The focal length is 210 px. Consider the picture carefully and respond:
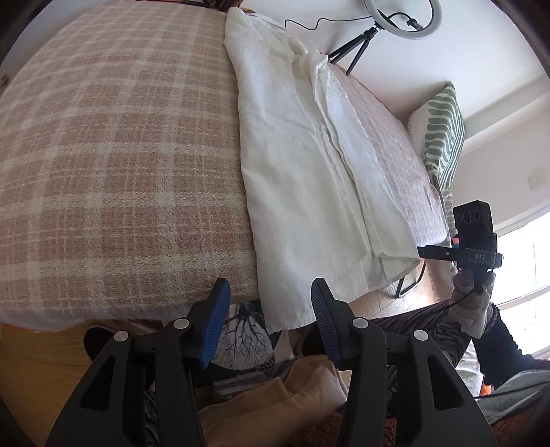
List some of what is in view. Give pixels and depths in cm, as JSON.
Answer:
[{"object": "plaid-covered bed", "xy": [112, 165], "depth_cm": 11.0}, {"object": "white garment", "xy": [295, 165], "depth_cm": 18.0}]

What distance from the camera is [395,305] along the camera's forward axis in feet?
3.070

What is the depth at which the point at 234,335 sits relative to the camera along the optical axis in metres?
0.415

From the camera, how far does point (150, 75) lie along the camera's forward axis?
0.142 metres

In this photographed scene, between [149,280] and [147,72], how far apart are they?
0.197 m

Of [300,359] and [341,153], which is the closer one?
[341,153]

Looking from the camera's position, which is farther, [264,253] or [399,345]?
[264,253]

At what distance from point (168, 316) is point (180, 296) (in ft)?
0.050

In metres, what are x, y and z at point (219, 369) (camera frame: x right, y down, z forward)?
(-0.109, 0.297, 0.363)

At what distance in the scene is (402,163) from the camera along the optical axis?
0.450m

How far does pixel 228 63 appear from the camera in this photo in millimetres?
205

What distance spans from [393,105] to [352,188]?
923 mm

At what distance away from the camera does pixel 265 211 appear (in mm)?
146

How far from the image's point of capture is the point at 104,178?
0.344ft

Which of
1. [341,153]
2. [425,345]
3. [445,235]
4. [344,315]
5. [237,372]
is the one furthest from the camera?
[445,235]

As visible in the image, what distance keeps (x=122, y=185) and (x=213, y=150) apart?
75mm

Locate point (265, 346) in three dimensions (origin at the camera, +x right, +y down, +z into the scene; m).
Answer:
(-0.014, 0.283, 0.446)

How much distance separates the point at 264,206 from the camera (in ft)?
0.486
